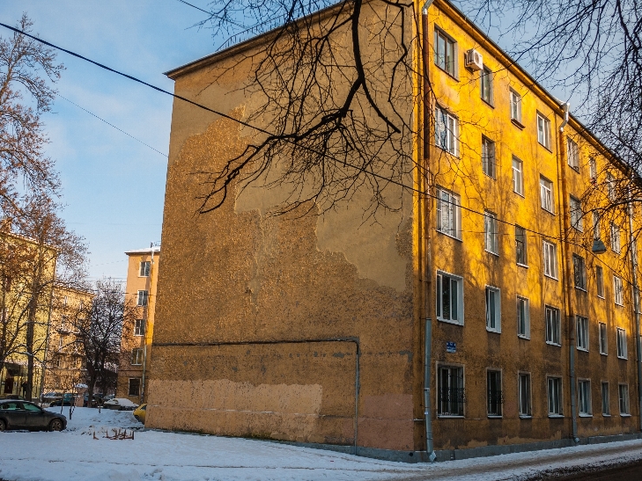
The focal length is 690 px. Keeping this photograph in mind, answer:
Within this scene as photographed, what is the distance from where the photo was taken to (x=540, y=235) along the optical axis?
2546 centimetres

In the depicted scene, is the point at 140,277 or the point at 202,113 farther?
the point at 140,277

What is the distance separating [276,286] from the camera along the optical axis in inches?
837

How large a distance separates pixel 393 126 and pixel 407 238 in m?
12.9

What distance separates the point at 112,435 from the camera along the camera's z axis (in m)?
21.5

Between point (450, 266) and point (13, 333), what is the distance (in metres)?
29.5

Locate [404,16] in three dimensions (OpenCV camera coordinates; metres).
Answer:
(0.75, -2.02, 6.15)

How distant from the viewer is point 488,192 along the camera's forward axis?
2259 cm

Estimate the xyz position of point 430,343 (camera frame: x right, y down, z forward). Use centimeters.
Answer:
(294, 277, 1855)

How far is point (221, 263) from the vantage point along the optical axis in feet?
75.4

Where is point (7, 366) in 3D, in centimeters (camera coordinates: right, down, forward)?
(-2646, 1062, 5810)

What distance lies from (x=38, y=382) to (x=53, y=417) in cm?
4167

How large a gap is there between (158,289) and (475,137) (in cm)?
1229

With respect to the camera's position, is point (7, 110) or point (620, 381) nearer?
point (7, 110)

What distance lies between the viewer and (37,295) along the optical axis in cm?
3409

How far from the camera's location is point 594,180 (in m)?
9.91

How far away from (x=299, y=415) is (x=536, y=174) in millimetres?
13277

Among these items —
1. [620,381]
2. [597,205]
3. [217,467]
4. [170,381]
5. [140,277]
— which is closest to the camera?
[597,205]

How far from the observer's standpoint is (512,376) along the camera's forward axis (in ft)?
73.5

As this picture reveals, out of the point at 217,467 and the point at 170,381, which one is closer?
the point at 217,467

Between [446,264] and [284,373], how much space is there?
5.78 metres

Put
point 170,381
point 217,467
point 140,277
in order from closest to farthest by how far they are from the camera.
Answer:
point 217,467
point 170,381
point 140,277

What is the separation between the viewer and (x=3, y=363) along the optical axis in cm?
3657
